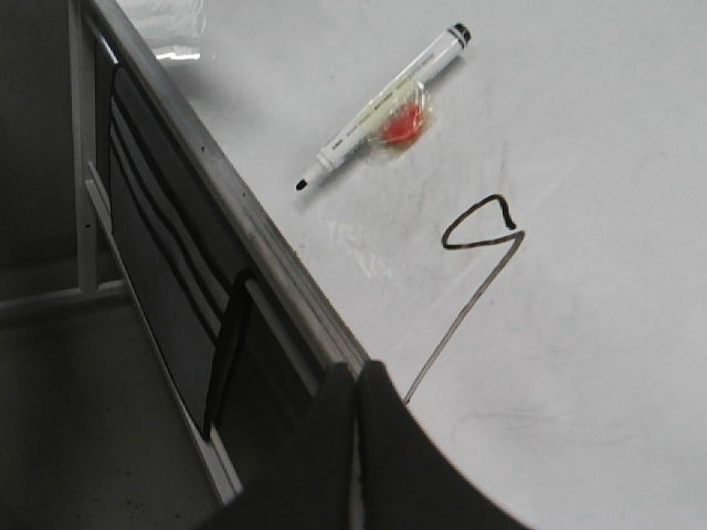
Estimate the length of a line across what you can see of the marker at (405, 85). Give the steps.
Physical size ≈ 14.6 cm
Opposite edges: (296, 189), (465, 29)
Size in pixels = sqrt((465 - 296)^2 + (189 - 29)^2) = 233 px
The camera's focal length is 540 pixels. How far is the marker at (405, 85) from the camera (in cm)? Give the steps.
Depth = focal length * physical size / size in pixels = 540 * 14.6 / 233 = 33.8 cm
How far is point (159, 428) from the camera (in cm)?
109.8
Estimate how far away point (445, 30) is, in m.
0.35
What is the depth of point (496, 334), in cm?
26.6
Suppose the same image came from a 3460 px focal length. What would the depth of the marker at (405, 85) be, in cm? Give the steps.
Depth = focal length * physical size / size in pixels = 3460 * 14.6 / 233 = 216.8 cm
